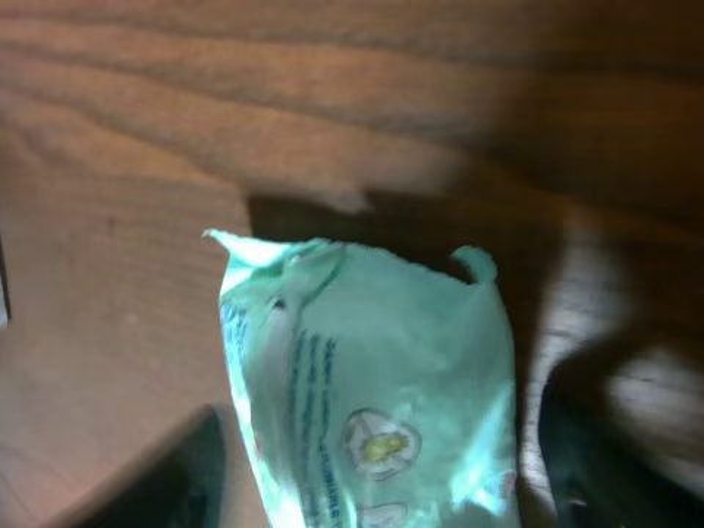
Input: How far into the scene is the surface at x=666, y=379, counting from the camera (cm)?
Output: 8.0 centimetres
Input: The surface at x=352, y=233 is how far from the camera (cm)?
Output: 10.8 centimetres
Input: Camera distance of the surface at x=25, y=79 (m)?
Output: 0.164 metres
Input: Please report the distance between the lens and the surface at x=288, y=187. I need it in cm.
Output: 11.4 centimetres
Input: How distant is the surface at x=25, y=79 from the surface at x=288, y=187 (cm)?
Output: 11.6 centimetres
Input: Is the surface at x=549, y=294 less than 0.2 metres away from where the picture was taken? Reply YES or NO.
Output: YES
